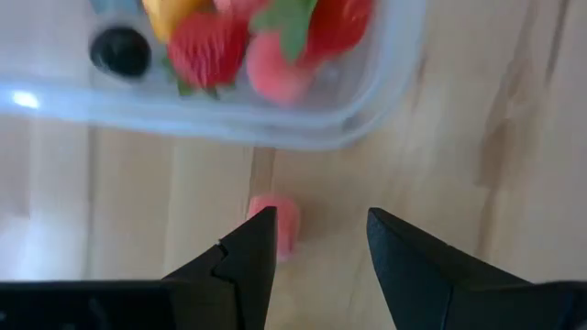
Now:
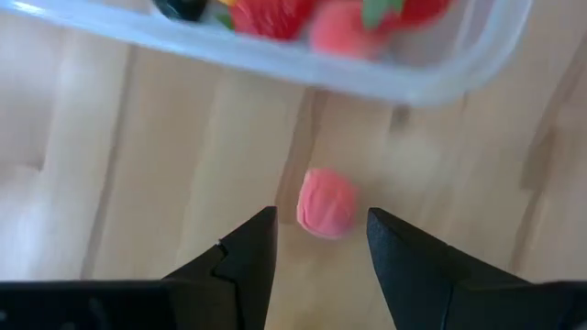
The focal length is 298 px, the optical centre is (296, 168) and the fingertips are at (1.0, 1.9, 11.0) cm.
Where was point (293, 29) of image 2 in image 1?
[229, 72]
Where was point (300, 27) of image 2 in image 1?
[235, 69]
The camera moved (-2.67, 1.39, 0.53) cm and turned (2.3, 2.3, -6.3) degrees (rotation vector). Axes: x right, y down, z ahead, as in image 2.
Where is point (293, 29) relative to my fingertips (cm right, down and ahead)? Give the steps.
Match in image 1: (229, 72)
Lens distortion: small
With the camera's turn undone = (229, 72) rotated by (-2.3, -2.3, 6.3) degrees = (228, 77)
Shift in x = 228 - 293 = -65 px
Pixels from centre = 228 - 296 = -68 px
Depth = (focal length · move right - pixels from centre · move ahead) / shift = (298 · (-2.67) - (-68) · 0.53) / (-65) = (-795.66 - (-36.04)) / (-65) = -759.62 / (-65) = 11.7 cm
Right of the camera = (x - centre x) · depth / focal length = (293 - 296) · 11.7 / 298 = -0.1 cm
Down from the camera = (y - centre y) · depth / focal length = (29 - 168) · 11.7 / 298 = -5.5 cm
From the fingertips = (right, down, depth) - fingertips = (-0.1, -5.5, 11.7) - (1.0, 1.9, 11.0) = (-1.1, -7.4, 0.7) cm
Is that point where the fingertips would close? no
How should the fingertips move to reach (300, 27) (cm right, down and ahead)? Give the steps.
Match in image 1: (235, 69)
Lens distortion: small
With the camera's turn undone = (235, 69) rotated by (-2.3, -2.3, 6.3) degrees = (234, 75)
Shift in x = 234 - 300 = -66 px
Pixels from centre = 234 - 296 = -62 px
Depth = (focal length · move right - pixels from centre · move ahead) / shift = (298 · (-2.67) - (-62) · 0.53) / (-66) = (-795.66 - (-32.86)) / (-66) = -762.8 / (-66) = 11.6 cm
Right of the camera = (x - centre x) · depth / focal length = (300 - 296) · 11.6 / 298 = 0.2 cm
Down from the camera = (y - centre y) · depth / focal length = (27 - 168) · 11.6 / 298 = -5.5 cm
From the fingertips = (right, down, depth) - fingertips = (0.2, -5.5, 11.6) - (1.0, 1.9, 11.0) = (-0.8, -7.4, 0.6) cm
Is that point where the fingertips would close? no
